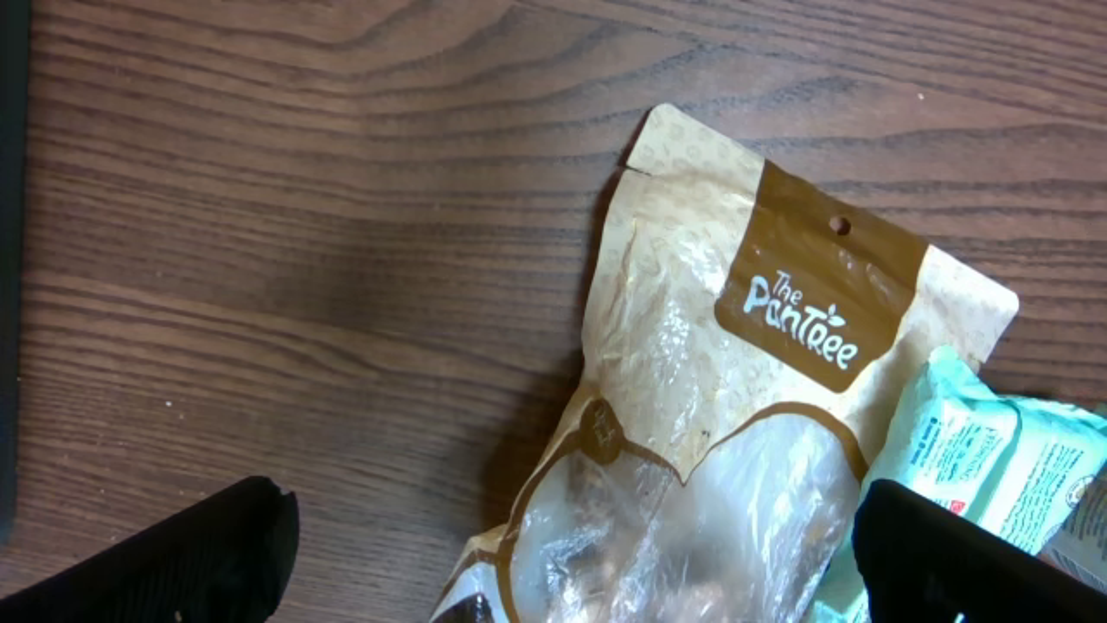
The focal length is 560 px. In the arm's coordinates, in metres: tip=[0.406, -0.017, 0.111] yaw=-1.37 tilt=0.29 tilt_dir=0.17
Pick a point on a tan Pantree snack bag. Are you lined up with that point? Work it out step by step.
Tan Pantree snack bag: at (774, 305)
Where the gripper would land: (550, 351)
Gap right in the picture ≈ 0.072 m
Gap up in the picture ≈ 0.022 m
Picture right, in the arm's axes = (cos(yaw), sin(yaw)) = (cos(-1.37), sin(-1.37)) = (0.199, -0.980)
Picture up, in the arm's axes = (-sin(yaw), cos(yaw)) = (0.980, 0.199)
Move = gap right × picture right + gap up × picture up = 0.072 × (0.199, -0.980) + 0.022 × (0.980, 0.199) = (0.036, -0.066) m
Target = tip + move = (0.406, -0.017) + (0.036, -0.066) = (0.442, -0.083) m
Distance to move = √(0.036² + (-0.066)²) = 0.075 m
Lined up (within 0.02 m)? 0.075 ≥ 0.02, so no
